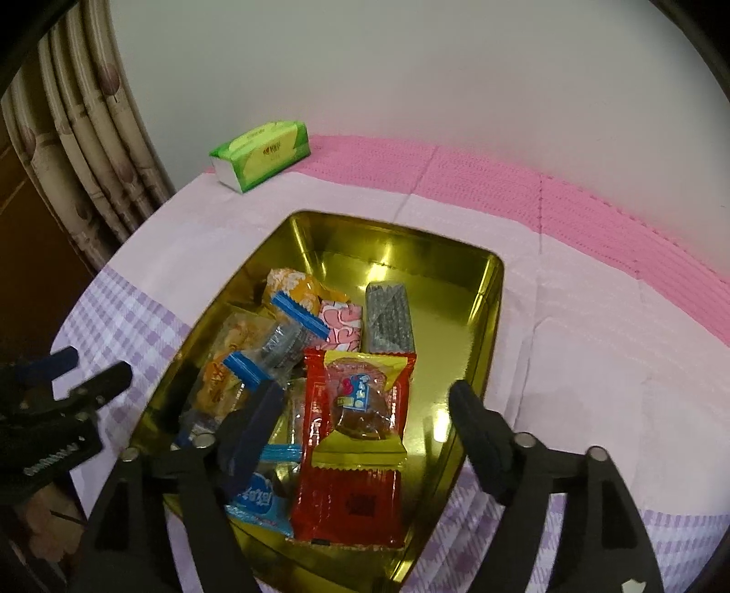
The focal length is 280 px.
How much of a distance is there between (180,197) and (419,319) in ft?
1.600

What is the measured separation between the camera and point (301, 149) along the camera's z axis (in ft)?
1.382

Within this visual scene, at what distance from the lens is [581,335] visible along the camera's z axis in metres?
0.215

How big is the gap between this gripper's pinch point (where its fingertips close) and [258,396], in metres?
0.055

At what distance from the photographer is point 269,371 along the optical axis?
16.4 cm

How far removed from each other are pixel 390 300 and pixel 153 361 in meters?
0.248

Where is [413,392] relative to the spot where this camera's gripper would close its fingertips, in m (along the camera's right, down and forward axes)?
(0.035, 0.024, 0.071)

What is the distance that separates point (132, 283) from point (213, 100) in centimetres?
49.3

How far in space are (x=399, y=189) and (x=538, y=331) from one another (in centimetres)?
25.6

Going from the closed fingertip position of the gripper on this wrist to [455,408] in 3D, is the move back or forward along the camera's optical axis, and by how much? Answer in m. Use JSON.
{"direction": "back", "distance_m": 0.033}

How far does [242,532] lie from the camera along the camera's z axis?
0.461ft

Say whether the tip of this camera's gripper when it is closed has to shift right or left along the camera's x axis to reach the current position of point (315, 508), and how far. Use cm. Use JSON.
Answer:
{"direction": "left", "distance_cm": 2.7}

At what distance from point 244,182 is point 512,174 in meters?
0.424

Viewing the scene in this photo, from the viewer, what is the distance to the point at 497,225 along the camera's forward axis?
1.019 ft

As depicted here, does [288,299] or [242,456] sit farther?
[288,299]

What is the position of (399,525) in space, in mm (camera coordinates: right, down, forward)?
(19, 115, 117)

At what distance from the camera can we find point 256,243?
316 mm

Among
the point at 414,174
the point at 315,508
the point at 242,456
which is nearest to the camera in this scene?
the point at 242,456

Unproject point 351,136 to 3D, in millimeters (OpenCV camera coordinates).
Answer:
(-25, -332, 468)

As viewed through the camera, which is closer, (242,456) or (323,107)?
(242,456)

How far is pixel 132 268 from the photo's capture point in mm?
322

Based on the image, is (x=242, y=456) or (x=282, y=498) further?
(x=282, y=498)

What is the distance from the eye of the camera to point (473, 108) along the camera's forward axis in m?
0.335

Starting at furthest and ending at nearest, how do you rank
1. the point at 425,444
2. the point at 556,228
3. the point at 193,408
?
1. the point at 556,228
2. the point at 425,444
3. the point at 193,408

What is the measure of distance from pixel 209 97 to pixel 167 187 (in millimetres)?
536

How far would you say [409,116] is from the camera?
394mm

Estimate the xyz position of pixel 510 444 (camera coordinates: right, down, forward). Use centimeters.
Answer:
(4.4, 4.1, 7.0)
